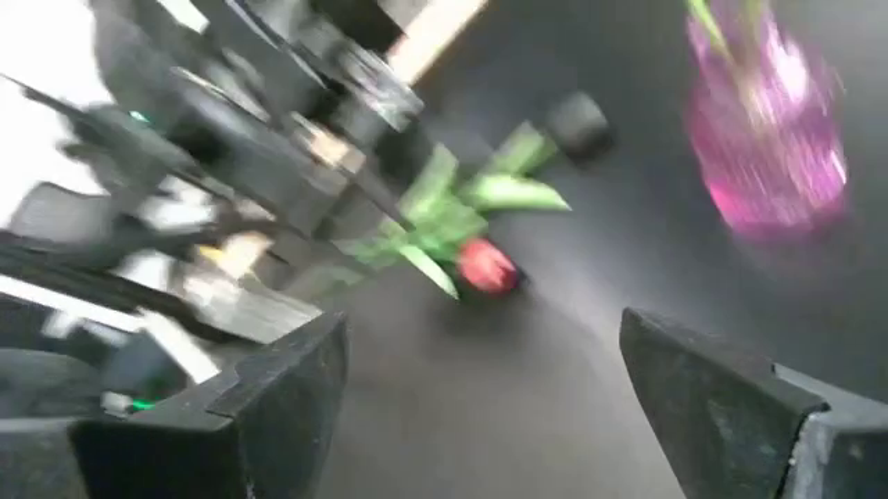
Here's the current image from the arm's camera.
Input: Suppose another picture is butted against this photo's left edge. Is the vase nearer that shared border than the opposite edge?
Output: No
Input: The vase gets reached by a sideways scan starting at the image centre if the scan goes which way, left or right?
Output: Right
